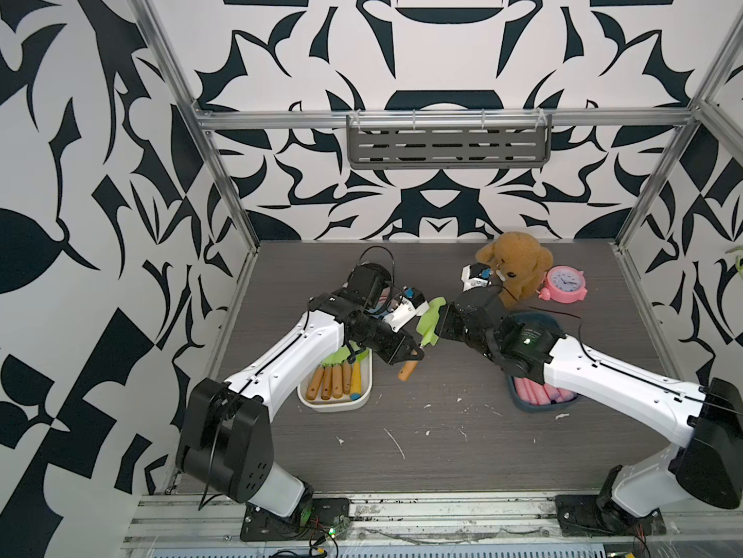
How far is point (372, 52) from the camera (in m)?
0.84
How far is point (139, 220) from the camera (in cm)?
78.7
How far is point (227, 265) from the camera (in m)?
1.13
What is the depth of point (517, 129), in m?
0.99
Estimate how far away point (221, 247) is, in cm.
108.4
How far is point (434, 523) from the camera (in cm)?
75.8
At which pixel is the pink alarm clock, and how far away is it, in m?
(562, 284), 1.101 m
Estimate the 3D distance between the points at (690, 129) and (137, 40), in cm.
125.4
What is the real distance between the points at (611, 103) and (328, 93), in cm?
67.7
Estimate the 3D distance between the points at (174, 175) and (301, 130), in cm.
31.0
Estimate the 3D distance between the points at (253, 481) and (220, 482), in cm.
3.7
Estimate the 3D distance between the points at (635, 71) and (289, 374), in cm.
96.0
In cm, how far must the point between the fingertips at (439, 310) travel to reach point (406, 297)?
8.1
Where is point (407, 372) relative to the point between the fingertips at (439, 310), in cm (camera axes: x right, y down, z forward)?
-6.5, 13.0, 1.7
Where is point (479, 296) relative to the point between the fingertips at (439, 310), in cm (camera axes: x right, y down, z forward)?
5.2, -3.7, -21.0
